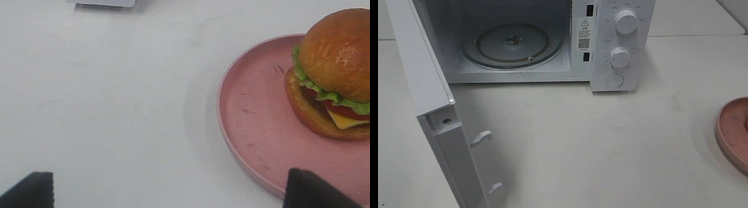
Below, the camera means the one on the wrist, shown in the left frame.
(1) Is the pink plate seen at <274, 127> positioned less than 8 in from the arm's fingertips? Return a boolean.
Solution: False
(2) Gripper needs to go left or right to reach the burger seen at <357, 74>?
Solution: Right.
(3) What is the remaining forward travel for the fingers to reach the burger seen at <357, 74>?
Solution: 22.0 cm.
